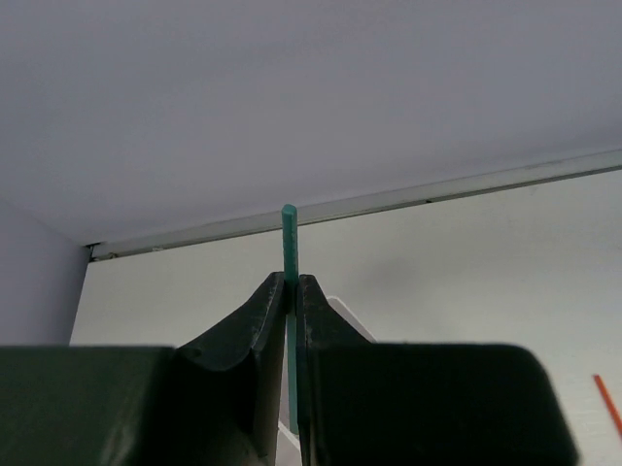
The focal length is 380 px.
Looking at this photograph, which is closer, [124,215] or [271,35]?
[271,35]

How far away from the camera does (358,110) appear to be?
0.373 metres

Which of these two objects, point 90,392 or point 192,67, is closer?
point 90,392

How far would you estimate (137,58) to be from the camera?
0.314 metres

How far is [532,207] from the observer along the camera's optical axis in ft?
1.382

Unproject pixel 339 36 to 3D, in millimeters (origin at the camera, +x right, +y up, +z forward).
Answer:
(26, 163, 304)

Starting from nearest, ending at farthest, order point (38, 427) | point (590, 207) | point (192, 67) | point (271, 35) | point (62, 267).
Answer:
point (38, 427) → point (271, 35) → point (192, 67) → point (590, 207) → point (62, 267)

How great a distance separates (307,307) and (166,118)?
1.095ft

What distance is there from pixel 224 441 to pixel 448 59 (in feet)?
1.155

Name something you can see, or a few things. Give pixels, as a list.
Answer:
- thin teal utensil (289, 228)

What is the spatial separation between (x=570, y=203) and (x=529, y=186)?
0.045m

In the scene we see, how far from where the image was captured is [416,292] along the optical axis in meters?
0.413

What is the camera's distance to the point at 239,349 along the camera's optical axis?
0.079 m

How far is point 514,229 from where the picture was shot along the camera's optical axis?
415mm

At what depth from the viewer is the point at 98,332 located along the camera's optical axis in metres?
0.499

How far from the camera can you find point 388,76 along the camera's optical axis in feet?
1.115

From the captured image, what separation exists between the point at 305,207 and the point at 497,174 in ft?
0.787

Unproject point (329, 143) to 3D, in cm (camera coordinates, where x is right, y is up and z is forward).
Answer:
(2.4, 10.4, 41.3)
